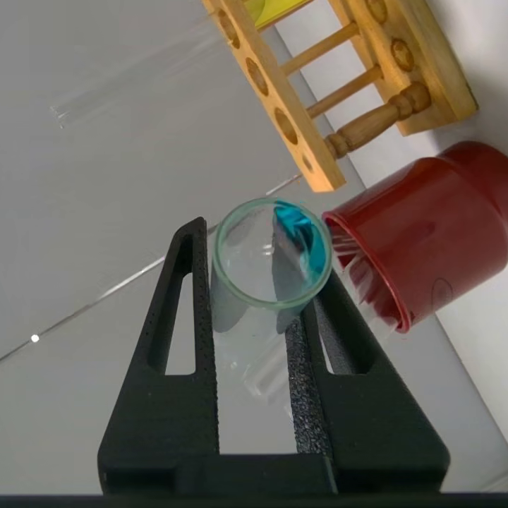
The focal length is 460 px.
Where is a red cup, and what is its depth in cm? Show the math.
Location: (430, 231)
Edges: (403, 168), (473, 287)
Apparent span = √((473 − 403)² + (287 − 168)²) = 138 px
Physical span ≈ 7.5 cm
Distance from the camera = focal length × physical span / apparent span = 460 × 7.5 / 138 = 25.0 cm
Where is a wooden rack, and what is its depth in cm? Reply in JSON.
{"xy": [389, 27], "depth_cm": 24.3}
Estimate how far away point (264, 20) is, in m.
0.239
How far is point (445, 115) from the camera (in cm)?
24.4
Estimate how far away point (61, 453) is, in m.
0.487
